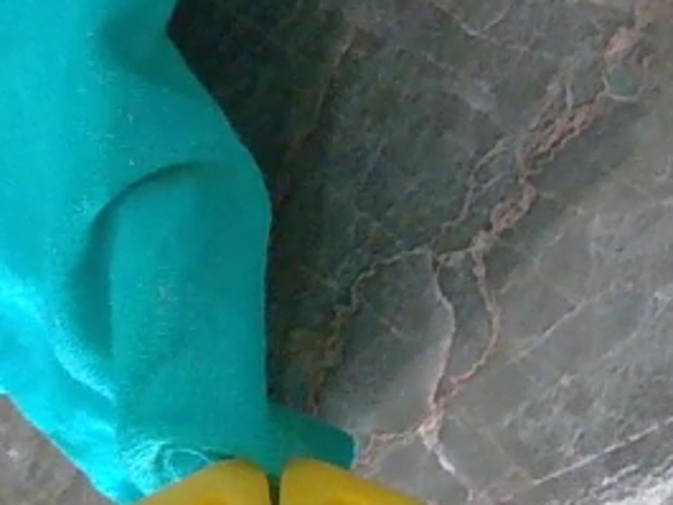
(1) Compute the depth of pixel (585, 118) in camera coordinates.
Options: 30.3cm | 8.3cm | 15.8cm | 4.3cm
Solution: 15.8cm
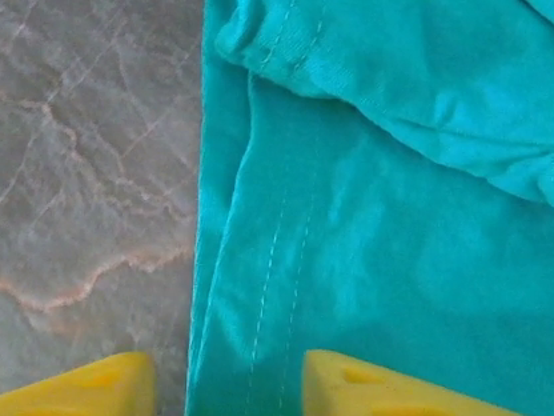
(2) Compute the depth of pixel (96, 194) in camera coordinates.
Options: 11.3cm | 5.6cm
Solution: 11.3cm
